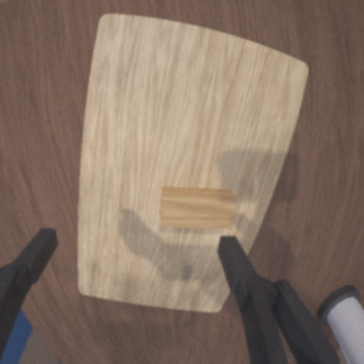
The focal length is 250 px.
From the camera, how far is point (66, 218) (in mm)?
266

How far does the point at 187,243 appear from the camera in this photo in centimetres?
28.9

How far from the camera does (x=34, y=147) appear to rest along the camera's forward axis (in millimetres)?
233

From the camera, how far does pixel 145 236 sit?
281 millimetres

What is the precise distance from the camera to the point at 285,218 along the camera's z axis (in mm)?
287

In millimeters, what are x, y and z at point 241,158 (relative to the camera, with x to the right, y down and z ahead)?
(62, -25, 256)

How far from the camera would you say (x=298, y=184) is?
272 millimetres

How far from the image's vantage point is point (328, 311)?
1.120 ft

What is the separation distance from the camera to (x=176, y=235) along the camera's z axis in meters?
0.284

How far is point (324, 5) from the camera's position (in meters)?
0.198

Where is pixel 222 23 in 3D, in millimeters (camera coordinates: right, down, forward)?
(43, -154, 206)

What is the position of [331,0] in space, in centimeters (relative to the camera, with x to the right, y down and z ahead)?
(17.3, -20.9, 19.5)
